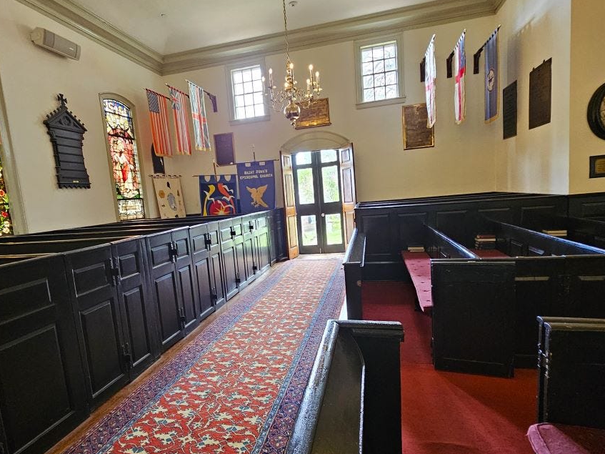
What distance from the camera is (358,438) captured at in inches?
34.5

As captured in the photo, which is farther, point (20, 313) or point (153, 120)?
point (153, 120)

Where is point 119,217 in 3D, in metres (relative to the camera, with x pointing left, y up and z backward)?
(3.53, 0.17, -6.75)

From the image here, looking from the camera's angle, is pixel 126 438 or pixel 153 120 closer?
pixel 126 438

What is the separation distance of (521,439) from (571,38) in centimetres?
467

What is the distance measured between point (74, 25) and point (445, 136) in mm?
6971

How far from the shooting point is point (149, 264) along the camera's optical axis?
3248mm

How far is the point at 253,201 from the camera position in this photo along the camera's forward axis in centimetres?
830

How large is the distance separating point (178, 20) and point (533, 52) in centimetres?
615

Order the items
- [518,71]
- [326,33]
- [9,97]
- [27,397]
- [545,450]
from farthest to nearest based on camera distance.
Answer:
[326,33] > [518,71] > [9,97] > [27,397] > [545,450]

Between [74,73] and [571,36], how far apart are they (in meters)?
7.02

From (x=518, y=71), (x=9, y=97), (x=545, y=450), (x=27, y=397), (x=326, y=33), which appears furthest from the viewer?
(x=326, y=33)

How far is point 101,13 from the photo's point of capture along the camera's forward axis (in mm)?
6350

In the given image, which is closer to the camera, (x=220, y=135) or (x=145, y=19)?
(x=145, y=19)

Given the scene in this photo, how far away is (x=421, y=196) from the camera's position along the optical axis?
25.6 ft

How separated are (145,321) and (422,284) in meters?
2.53

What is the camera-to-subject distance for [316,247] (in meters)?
8.53

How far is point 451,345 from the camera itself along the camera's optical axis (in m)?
2.68

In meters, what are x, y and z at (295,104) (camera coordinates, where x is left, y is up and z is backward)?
(0.14, 1.93, -5.95)

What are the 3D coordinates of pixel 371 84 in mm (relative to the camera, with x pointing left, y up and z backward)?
(-1378, 2916, -7915)

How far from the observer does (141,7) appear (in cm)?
664

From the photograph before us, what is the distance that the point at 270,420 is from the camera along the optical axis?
7.52 ft

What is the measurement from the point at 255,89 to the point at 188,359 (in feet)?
22.0
